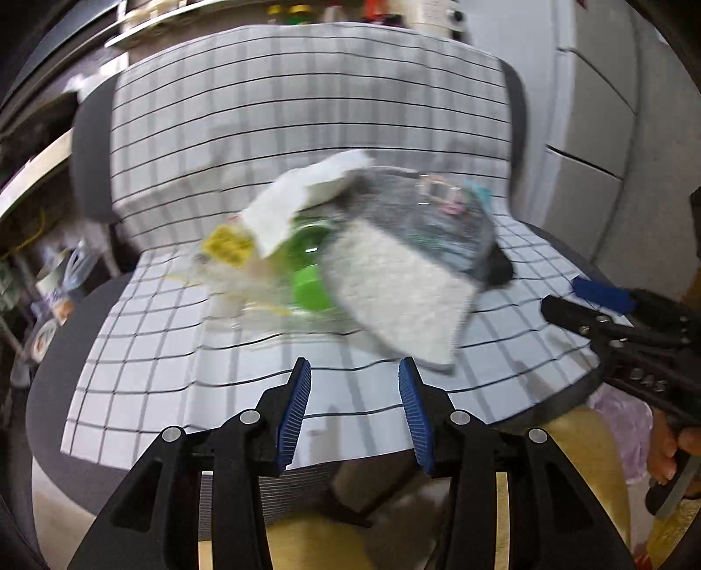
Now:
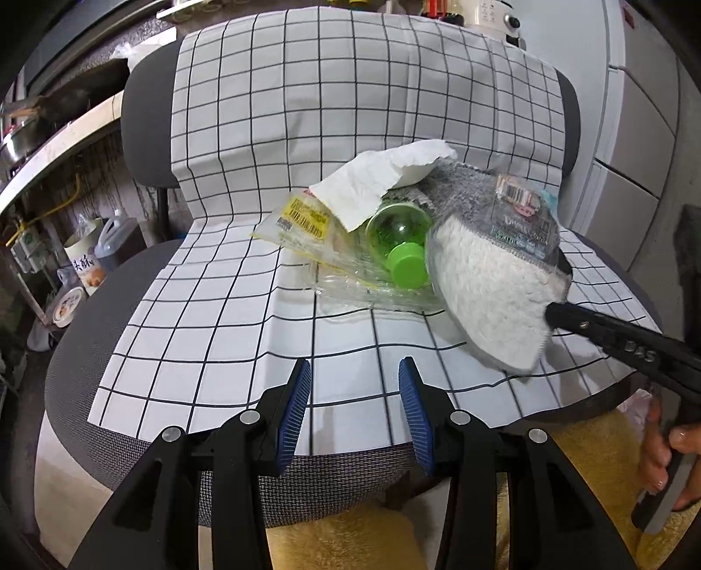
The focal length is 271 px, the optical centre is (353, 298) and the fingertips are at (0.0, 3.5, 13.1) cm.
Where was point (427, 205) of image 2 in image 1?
[343, 220]
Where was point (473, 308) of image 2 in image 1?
[383, 318]
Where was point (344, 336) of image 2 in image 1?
[261, 361]
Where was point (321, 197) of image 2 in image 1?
[247, 222]
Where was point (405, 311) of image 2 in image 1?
[320, 333]
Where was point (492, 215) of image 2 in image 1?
[411, 219]
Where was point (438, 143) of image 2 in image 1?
[353, 154]
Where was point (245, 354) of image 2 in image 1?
[177, 383]
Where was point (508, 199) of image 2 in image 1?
[432, 199]
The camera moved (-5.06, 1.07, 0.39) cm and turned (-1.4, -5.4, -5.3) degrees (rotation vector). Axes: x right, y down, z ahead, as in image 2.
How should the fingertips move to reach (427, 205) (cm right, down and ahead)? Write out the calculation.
Match in image 1: (343, 220)
Lens distortion: too large to triangulate
Depth ≈ 23.5 cm
Right of the camera ≈ 6.9 cm
Down from the camera ≈ -8.7 cm
Offset = (right, down, depth) - fingertips = (6.9, -8.7, 23.5) - (0.0, 3.5, 13.1) = (6.9, -12.2, 10.4) cm
Would closing now pinch that exact spot? no
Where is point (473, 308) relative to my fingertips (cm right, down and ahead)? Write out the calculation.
Match in image 1: (383, 318)
Lens distortion: too large to triangulate
Depth ≈ 17.9 cm
Right of the camera ≈ 8.6 cm
Down from the camera ≈ 0.7 cm
Offset = (right, down, depth) - fingertips = (8.6, 0.7, 17.9) - (0.0, 3.5, 13.1) = (8.6, -2.8, 4.8) cm
Would closing now pinch that exact spot? no
